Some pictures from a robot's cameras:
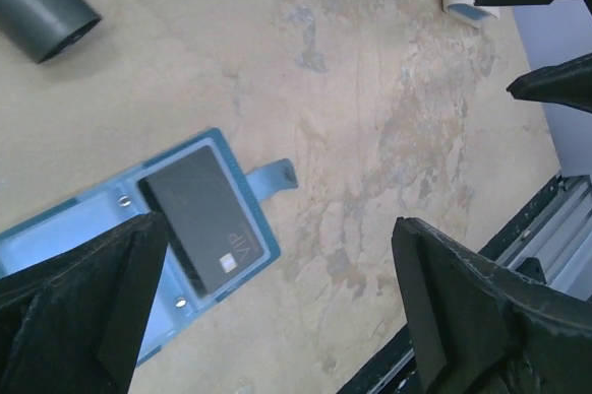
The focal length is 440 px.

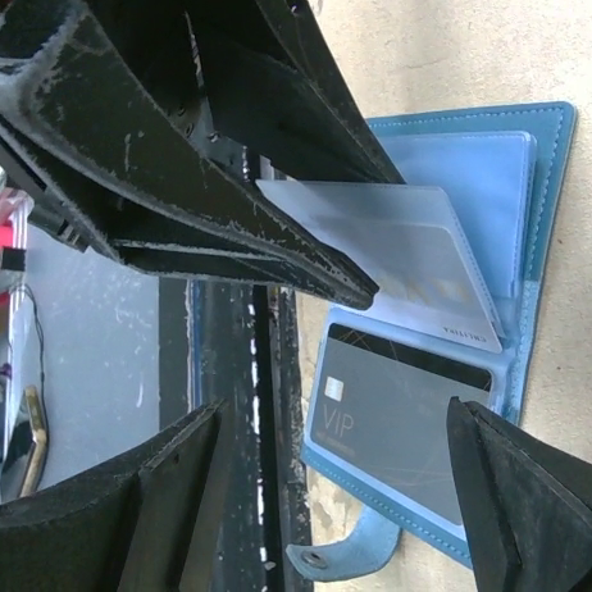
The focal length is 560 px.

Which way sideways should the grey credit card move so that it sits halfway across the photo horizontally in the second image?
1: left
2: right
1: left
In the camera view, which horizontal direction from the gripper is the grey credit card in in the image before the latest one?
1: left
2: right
1: left
